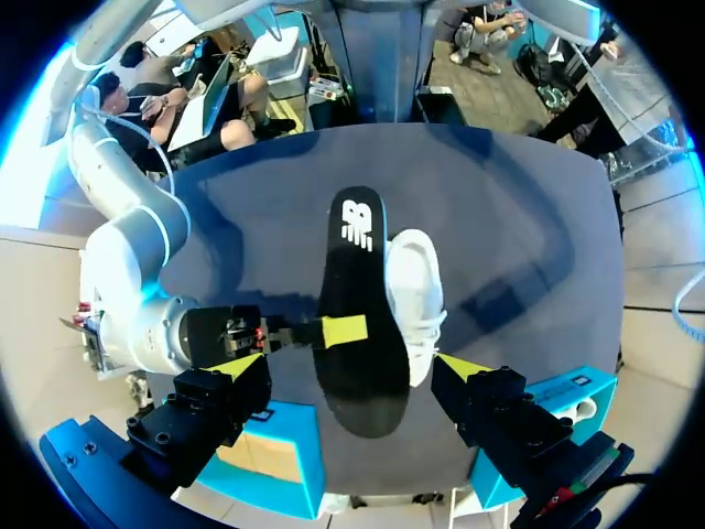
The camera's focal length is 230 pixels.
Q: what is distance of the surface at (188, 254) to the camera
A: 52.1 cm
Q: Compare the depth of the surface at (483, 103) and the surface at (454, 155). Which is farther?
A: the surface at (483, 103)
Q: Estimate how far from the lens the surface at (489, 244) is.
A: 42.9 cm
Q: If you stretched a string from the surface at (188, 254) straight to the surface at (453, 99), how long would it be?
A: 127.9 cm
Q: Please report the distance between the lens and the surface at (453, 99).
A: 84.3 cm
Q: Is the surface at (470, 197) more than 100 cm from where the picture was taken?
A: no
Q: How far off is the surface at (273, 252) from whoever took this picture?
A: 48.7 cm
